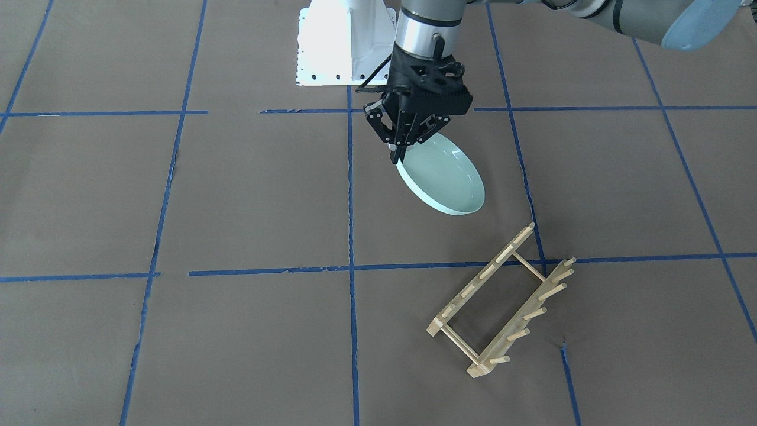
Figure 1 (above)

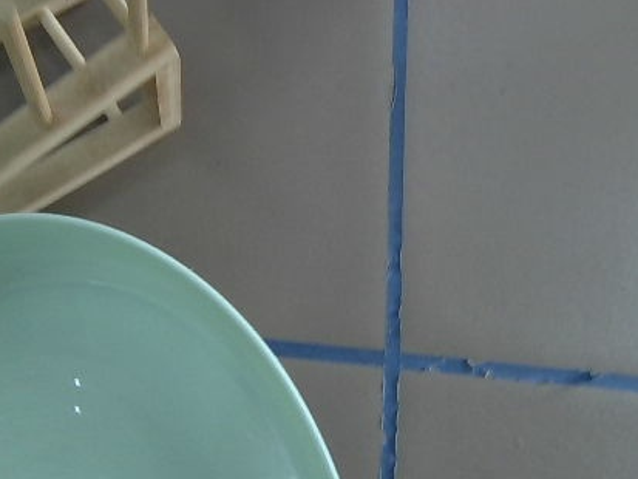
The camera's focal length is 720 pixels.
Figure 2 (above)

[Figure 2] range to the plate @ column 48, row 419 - 19.3cm
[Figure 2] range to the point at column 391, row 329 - 45.0cm
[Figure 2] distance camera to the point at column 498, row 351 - 45.8cm
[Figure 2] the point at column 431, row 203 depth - 48.0cm
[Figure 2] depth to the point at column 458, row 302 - 46.3cm
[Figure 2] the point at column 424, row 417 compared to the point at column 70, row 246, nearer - the point at column 70, row 246
